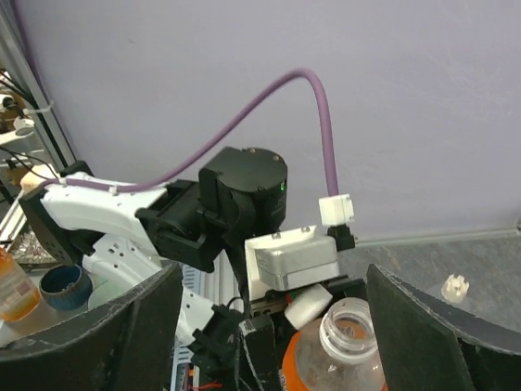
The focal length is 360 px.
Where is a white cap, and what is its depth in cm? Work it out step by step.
Position in the image: (309, 306)
Edges: (291, 323), (324, 289)
Size in the image = √((324 - 291)² + (323 - 289)²) = 47 px
True size ≈ 2.9 cm
Depth = focal length · true size / size in the image = 360 · 2.9 / 47 = 22.2 cm
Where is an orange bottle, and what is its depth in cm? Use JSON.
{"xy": [12, 294], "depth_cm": 65.9}
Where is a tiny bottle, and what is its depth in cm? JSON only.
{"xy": [333, 383], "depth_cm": 19.3}
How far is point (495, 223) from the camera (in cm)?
92.5
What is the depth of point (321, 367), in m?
0.196
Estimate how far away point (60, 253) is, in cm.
48.8
